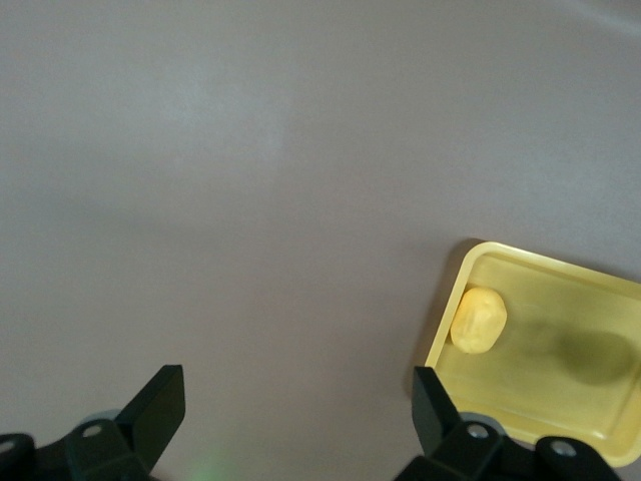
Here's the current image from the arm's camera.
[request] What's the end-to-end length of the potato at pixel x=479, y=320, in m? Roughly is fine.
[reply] It measures roughly 0.09 m.
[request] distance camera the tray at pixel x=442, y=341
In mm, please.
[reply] Estimated at 543 mm.
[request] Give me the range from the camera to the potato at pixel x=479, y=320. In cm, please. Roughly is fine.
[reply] Roughly 51 cm.
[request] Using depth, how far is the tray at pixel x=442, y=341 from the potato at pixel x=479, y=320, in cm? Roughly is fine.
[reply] About 6 cm.
